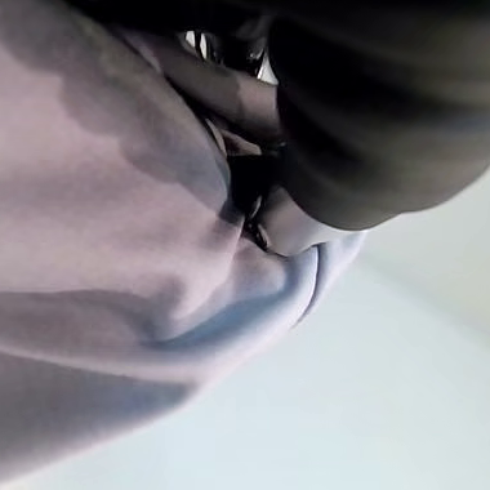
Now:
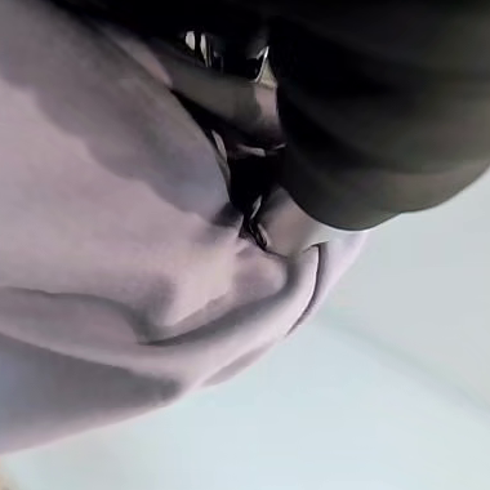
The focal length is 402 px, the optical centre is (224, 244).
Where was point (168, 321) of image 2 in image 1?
moved
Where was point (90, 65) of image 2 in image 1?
moved
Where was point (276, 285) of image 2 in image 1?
moved
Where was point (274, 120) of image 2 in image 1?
moved
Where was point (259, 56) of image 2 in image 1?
moved
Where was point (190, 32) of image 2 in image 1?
on the gripper
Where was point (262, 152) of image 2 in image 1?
moved
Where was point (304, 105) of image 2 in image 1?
on the gripper
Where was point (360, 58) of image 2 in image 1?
on the gripper
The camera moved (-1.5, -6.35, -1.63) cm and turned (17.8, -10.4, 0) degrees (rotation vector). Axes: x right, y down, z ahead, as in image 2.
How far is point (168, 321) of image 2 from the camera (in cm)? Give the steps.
Match in image 1: it moved, so can't triangulate
Depth by eye ≈ 8.8 cm
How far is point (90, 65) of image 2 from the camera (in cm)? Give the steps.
Match in image 1: it moved, so can't triangulate
Depth by eye ≈ 7.7 cm
